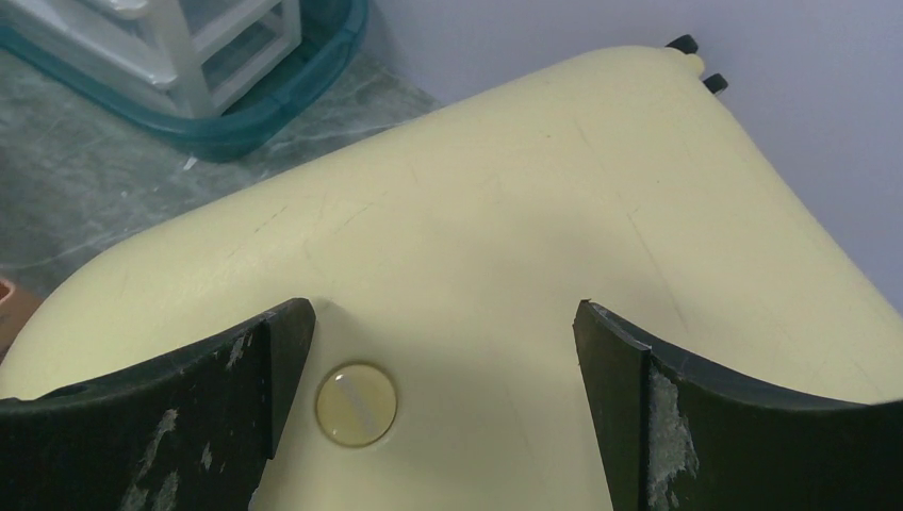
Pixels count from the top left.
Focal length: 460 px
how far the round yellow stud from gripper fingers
4.0 centimeters.
